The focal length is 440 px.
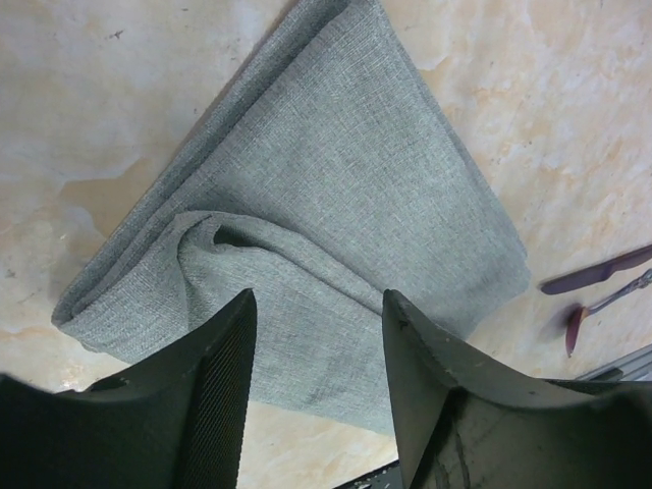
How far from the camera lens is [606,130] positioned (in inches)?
12.56

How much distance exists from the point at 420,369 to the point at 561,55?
243mm

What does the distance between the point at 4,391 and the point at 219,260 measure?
14.5cm

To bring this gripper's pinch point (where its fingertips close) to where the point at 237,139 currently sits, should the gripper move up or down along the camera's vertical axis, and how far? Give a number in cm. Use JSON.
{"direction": "up", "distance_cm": 6.0}

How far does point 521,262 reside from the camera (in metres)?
0.326

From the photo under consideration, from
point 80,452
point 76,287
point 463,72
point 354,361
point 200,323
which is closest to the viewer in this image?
point 80,452

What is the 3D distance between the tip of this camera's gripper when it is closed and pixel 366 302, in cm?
10.3

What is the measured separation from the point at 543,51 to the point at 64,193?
0.249 m

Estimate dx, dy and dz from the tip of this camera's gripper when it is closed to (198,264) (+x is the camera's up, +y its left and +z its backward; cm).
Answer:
(1.1, 4.9, -2.6)

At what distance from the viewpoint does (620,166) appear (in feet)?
1.166

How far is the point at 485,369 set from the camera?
0.083 meters

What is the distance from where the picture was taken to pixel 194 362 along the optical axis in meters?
0.085

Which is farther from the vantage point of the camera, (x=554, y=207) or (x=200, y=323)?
(x=554, y=207)

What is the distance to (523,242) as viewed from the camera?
1.064 feet

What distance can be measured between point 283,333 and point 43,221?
118 millimetres

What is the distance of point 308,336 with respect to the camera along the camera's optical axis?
0.232 meters

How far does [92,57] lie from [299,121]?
78 millimetres

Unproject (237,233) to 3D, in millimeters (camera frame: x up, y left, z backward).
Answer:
(4, 36, -181)

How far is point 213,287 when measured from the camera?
18.6cm

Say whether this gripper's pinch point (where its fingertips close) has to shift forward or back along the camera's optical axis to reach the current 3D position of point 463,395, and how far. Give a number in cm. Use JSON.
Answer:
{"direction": "back", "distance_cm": 8.2}

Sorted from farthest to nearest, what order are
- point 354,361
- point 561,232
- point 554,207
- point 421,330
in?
point 561,232
point 554,207
point 354,361
point 421,330

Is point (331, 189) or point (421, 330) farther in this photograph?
point (331, 189)

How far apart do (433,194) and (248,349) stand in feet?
0.484

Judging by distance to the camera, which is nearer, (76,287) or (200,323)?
(76,287)

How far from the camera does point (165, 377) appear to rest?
7.6 centimetres

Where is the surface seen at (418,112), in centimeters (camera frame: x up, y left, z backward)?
(6.3, -4.4, -21.2)

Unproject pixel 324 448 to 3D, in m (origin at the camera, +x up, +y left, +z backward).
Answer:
(-0.144, 0.001, -0.309)
